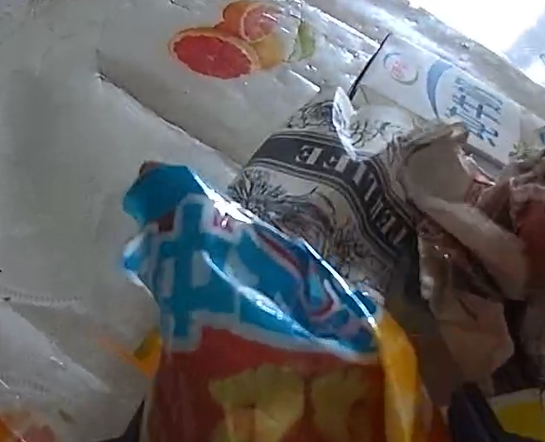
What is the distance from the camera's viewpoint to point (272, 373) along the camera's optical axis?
7.6 cm

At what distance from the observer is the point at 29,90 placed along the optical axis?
19.3cm

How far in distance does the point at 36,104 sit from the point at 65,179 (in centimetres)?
4.3

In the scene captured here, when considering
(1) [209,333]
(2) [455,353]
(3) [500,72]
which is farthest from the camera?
(3) [500,72]

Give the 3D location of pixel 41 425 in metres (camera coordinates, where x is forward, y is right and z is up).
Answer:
(0.127, -0.067, -0.056)

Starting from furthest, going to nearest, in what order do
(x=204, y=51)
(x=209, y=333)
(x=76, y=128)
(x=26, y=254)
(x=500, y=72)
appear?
(x=500, y=72) → (x=204, y=51) → (x=76, y=128) → (x=26, y=254) → (x=209, y=333)

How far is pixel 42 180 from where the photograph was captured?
17.1 centimetres

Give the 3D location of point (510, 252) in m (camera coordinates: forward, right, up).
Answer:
(0.112, 0.056, -0.007)

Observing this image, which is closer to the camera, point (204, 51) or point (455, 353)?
point (455, 353)

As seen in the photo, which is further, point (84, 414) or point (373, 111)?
point (373, 111)

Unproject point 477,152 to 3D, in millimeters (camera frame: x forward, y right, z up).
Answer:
(177, 75, 26)

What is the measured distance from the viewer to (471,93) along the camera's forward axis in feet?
0.656

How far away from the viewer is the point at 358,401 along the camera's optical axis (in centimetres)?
7.9

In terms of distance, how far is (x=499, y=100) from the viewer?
203 millimetres

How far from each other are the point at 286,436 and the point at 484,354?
0.213ft

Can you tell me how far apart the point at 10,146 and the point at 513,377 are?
0.186 m

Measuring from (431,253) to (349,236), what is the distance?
0.94 inches

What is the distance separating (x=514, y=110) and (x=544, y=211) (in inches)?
4.43

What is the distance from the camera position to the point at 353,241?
0.452 feet

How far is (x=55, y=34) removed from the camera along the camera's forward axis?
215 mm

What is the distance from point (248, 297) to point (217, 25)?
199mm

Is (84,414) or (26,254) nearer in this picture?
(84,414)

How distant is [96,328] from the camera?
0.484 ft
